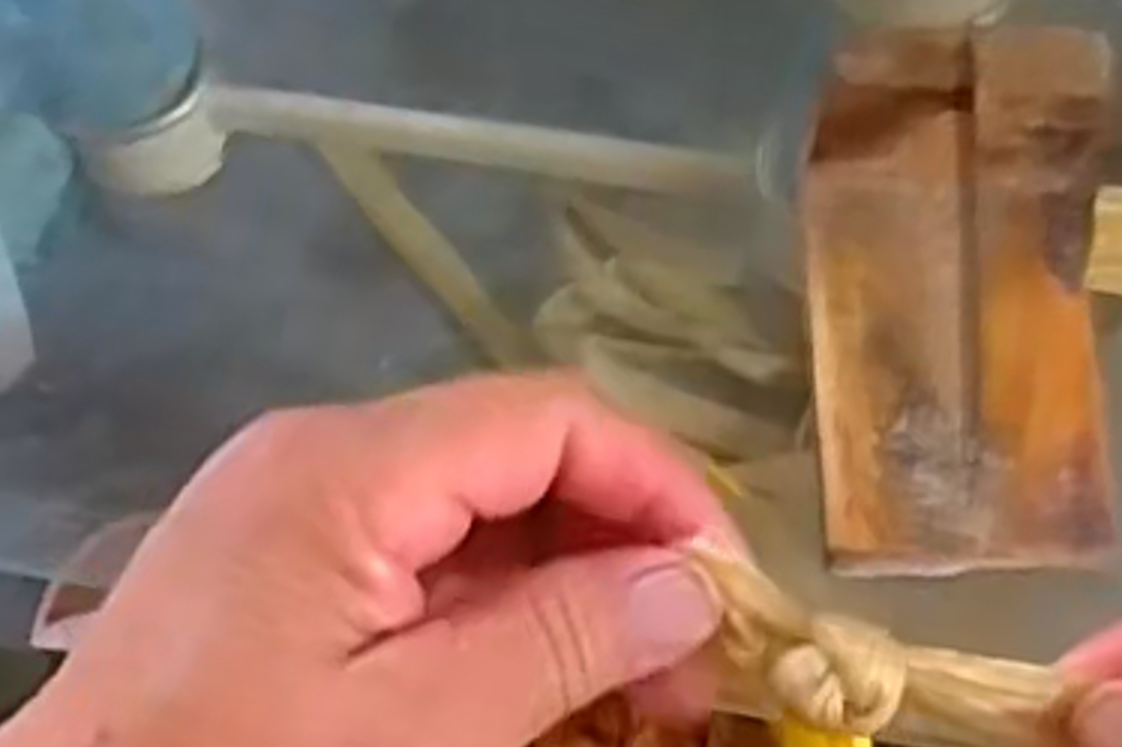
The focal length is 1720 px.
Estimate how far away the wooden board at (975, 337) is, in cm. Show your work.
Opposite edges: (958, 30), (954, 574)
True span ≈ 11.6 cm
Span in the image = sqrt((958 - 954)^2 + (574 - 30)^2) = 544 px
Depth = focal length * true span / span in the image = 1720 * 11.6 / 544 = 36.7 cm
